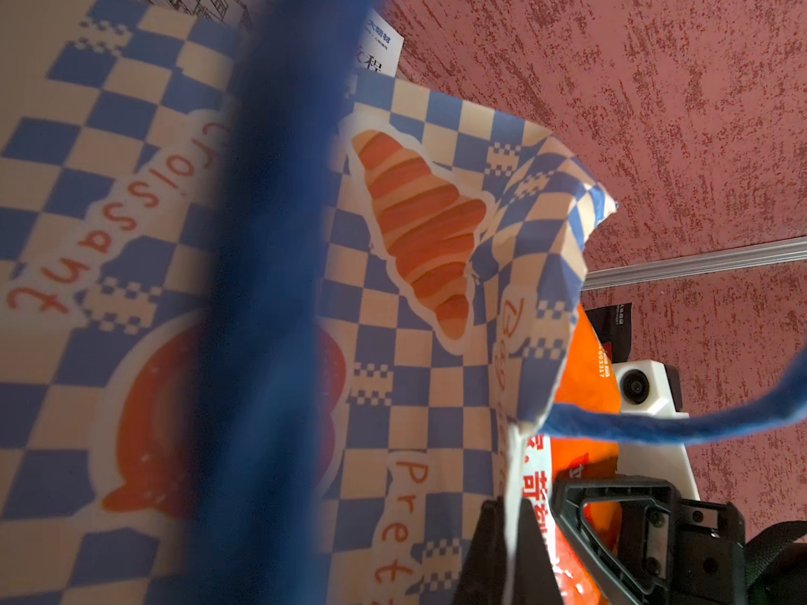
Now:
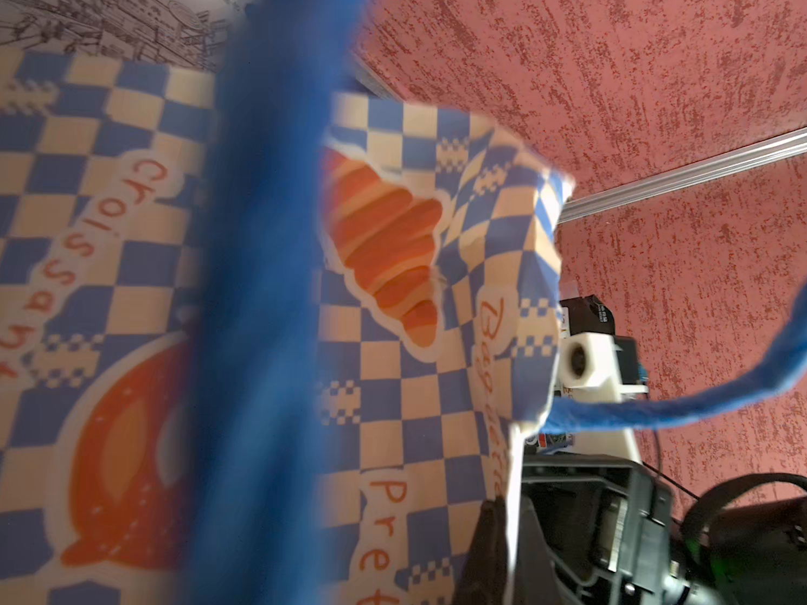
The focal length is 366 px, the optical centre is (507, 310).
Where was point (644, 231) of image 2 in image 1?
[701, 306]
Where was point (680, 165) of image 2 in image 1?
[745, 244]
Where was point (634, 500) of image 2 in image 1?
moved
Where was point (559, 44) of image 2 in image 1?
[632, 124]
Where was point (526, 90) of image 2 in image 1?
[594, 161]
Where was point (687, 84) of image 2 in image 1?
[760, 169]
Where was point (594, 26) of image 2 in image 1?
[668, 110]
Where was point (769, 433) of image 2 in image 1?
out of view
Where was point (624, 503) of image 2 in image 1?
moved
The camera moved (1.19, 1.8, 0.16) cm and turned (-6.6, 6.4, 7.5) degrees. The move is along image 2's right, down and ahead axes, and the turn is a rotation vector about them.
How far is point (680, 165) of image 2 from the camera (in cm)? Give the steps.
In image 1: (745, 244)
Lens distortion: small, but non-square pixels can throw off triangulation
Depth by eye ≈ 82.0 cm
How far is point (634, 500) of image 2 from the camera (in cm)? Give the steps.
In image 1: it moved, so can't triangulate
Depth by eye ≈ 17.6 cm
